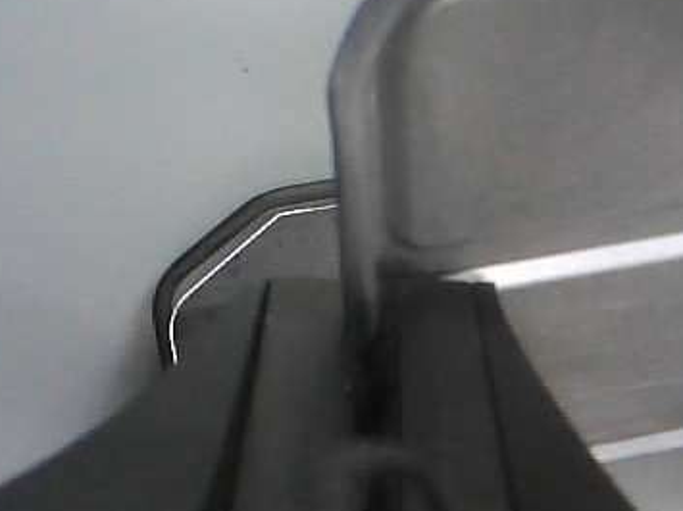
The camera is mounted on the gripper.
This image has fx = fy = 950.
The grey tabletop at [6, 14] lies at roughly 35.3 in from the camera.
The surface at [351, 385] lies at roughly 4.1 in from the camera.
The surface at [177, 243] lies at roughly 40.3 in from the camera.
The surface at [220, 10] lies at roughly 37.0 in from the camera.
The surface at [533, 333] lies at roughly 6.0 in from the camera.
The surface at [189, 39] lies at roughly 37.2 in from the camera.
